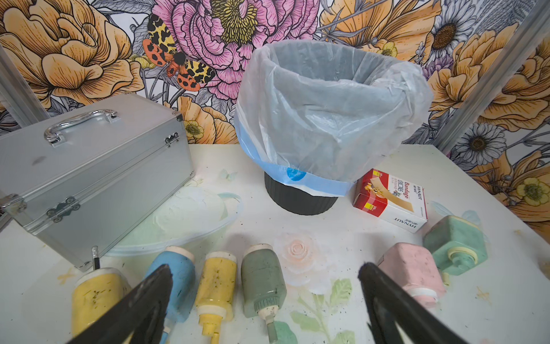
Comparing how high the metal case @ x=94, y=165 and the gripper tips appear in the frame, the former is higher.
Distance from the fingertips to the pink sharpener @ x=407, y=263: 11.6 in.
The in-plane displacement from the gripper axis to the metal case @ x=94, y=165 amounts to 9.7 in to the left and 1.3 in down.
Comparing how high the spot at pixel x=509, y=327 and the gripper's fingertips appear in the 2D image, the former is lower.
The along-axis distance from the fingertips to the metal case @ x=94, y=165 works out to 7.2 in.
